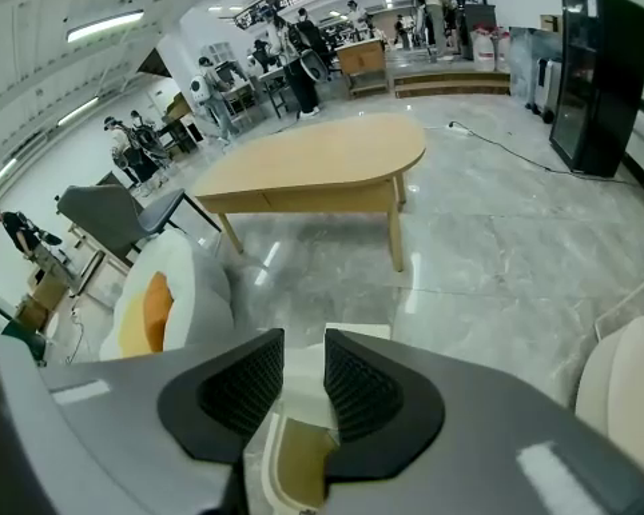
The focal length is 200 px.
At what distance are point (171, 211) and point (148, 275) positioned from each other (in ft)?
1.15

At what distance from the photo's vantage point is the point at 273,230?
1.14 metres

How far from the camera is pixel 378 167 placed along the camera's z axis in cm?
46.4

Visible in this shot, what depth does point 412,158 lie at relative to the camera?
449 mm

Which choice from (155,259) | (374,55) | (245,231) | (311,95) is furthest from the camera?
(311,95)

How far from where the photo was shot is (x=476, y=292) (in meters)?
0.64

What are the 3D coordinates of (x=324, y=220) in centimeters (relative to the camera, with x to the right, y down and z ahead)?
(1.2, -19.7, 106.8)

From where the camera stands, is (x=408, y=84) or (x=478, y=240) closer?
(x=478, y=240)

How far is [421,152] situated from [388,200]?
15.4 centimetres

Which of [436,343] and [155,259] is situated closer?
[436,343]

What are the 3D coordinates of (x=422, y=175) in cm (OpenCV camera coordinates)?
(59.3, -46.1, 105.2)

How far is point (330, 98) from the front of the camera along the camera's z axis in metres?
2.66

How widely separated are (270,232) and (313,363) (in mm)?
938

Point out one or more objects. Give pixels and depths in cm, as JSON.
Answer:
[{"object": "cream lid", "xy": [377, 330], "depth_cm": 31.0}, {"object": "wooden table", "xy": [315, 172], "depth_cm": 53.2}]

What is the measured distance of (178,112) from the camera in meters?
3.18

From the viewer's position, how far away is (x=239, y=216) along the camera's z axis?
1.34 meters

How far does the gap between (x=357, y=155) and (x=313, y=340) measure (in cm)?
64.0

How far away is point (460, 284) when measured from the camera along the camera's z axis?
673 mm
